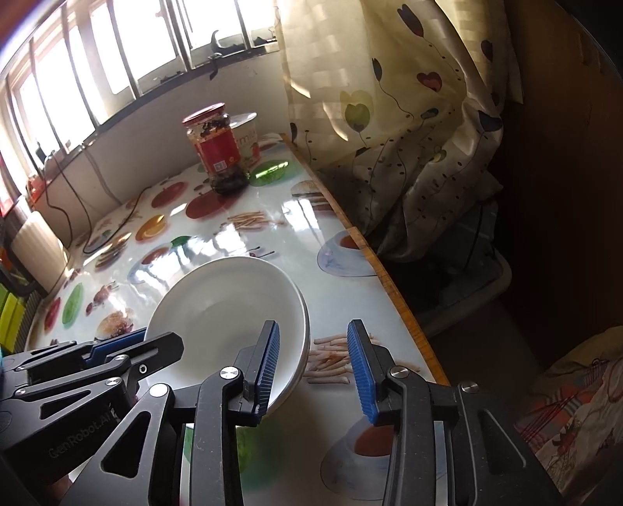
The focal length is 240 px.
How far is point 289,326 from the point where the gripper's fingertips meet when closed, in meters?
0.014

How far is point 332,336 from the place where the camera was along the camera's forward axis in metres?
0.169

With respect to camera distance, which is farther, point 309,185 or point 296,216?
point 309,185

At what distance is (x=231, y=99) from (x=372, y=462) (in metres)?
0.623

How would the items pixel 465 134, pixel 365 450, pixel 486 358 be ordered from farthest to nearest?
pixel 486 358, pixel 465 134, pixel 365 450

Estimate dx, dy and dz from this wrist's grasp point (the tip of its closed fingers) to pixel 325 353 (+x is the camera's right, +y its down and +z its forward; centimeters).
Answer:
(0.9, 2.7, 3.2)

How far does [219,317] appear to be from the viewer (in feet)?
0.516

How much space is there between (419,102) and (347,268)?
349 millimetres

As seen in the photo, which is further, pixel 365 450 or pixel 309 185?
pixel 309 185

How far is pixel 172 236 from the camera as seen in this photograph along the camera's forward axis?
30.1cm

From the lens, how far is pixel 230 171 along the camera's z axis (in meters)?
0.312

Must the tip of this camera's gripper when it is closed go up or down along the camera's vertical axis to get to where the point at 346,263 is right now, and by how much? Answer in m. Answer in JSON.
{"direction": "up", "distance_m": 0.037}

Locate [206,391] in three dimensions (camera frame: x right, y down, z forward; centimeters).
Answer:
(-3.4, 4.2, 6.5)

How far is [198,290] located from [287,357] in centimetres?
8.1

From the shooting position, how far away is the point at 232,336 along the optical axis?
159mm

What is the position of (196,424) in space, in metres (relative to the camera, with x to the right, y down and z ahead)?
(-0.032, 0.045, 0.051)

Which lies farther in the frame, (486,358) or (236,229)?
(486,358)

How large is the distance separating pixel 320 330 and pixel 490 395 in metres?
0.130

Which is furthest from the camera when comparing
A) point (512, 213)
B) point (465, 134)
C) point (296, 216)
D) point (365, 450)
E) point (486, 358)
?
point (486, 358)

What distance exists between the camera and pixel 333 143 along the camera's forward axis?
40.0 cm

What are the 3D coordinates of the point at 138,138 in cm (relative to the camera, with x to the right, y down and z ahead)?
(-41.2, -30.0, 40.2)

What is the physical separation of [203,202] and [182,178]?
17.2 cm

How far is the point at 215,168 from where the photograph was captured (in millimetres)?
301

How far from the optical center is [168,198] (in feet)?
1.304

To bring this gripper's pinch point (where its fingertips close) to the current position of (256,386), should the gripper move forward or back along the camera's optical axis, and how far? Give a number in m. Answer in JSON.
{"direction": "back", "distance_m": 0.057}

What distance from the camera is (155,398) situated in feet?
0.192

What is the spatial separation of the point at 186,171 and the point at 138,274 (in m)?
0.315
